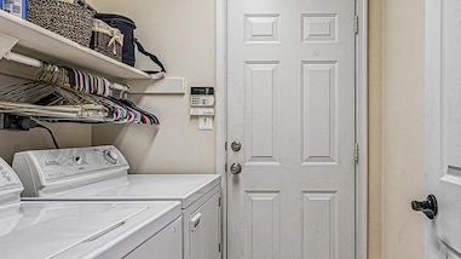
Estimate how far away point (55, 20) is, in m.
1.755
